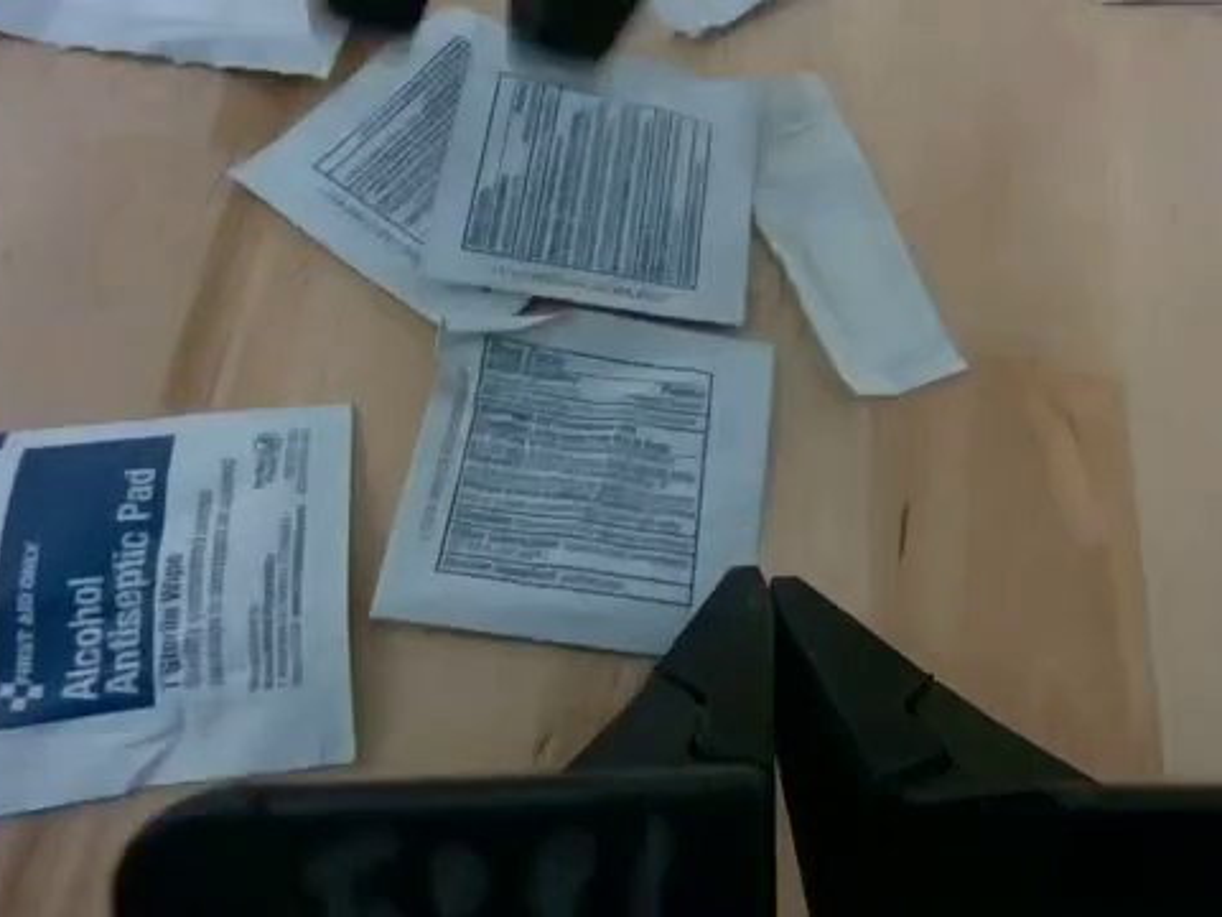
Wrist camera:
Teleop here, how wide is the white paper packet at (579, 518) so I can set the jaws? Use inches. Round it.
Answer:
Somewhere near 2 in.
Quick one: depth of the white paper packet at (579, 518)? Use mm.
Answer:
About 114 mm.
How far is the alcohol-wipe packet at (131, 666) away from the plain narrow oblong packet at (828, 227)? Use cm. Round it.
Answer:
Looks like 12 cm.
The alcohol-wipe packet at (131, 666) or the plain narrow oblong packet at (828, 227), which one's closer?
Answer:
The alcohol-wipe packet, it seems.
